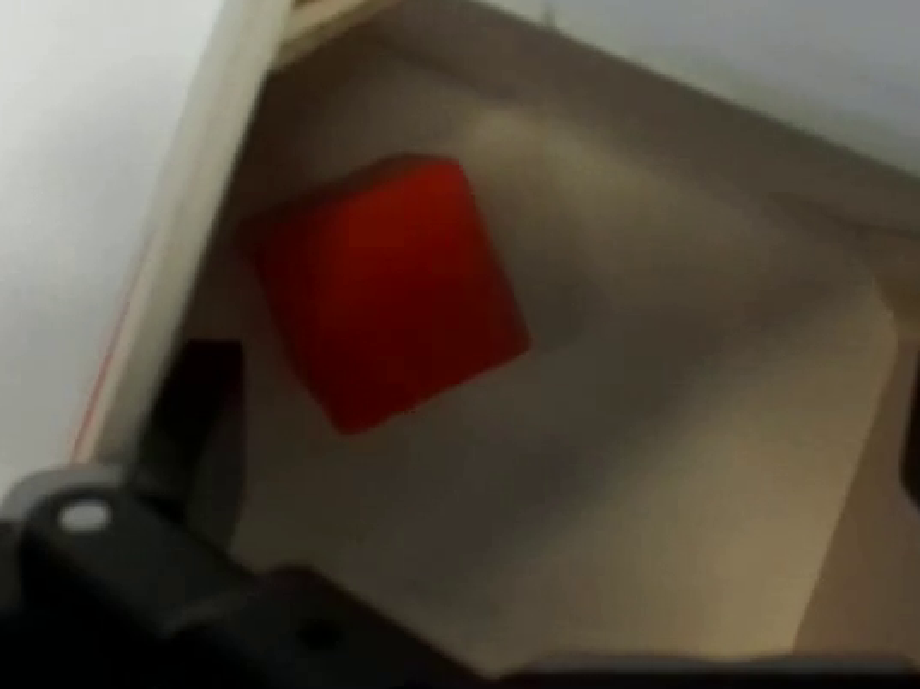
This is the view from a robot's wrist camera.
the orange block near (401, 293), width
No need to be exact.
3cm
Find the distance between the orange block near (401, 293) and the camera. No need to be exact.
18cm
